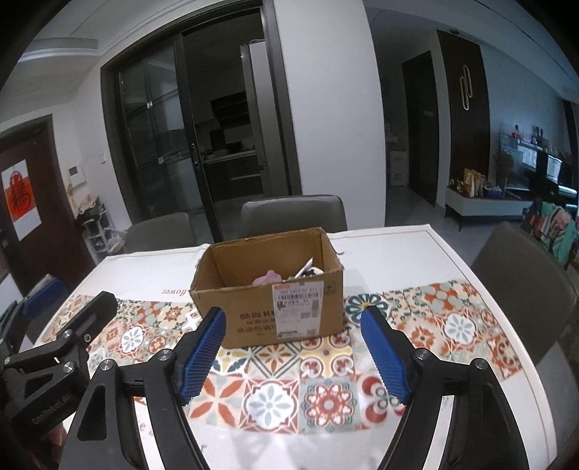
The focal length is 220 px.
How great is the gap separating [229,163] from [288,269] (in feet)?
10.55

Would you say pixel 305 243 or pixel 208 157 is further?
pixel 208 157

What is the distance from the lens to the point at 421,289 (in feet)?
1.43

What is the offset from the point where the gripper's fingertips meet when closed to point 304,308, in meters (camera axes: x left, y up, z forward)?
(-0.017, -0.053, 0.201)

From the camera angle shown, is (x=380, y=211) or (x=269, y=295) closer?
(x=269, y=295)

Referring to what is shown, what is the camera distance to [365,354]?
333 millimetres

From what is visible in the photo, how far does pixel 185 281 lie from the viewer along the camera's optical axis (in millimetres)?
584

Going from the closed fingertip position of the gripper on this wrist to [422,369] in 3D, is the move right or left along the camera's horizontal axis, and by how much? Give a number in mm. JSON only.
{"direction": "right", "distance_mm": 48}

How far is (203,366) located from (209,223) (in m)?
1.79

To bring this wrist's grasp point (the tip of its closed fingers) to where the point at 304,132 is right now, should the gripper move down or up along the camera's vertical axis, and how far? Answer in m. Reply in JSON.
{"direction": "up", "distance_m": 0.760}

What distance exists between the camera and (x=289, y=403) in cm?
27.7

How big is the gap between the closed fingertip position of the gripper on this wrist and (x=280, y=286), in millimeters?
176

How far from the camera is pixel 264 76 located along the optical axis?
1167mm

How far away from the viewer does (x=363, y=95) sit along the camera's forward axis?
1086mm

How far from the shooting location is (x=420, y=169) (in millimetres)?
2688

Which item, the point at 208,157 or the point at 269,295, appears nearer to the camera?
the point at 269,295

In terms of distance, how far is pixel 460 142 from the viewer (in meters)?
1.72

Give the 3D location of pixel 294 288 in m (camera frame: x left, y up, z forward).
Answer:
(-0.002, -0.055, 0.309)

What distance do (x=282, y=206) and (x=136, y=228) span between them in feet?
2.13

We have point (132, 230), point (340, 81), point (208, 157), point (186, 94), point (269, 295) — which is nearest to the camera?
point (269, 295)

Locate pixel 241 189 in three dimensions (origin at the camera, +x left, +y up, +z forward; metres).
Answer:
(0.812, 0.937, 3.388)

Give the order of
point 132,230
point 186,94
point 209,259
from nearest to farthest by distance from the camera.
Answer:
point 209,259, point 132,230, point 186,94

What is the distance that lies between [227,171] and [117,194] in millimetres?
1994

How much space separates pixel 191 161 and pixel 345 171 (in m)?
1.13

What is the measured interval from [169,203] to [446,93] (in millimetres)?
2974

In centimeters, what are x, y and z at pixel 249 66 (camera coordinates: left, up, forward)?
(31.5, 132.7, 119.7)

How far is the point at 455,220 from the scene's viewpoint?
80.74 inches
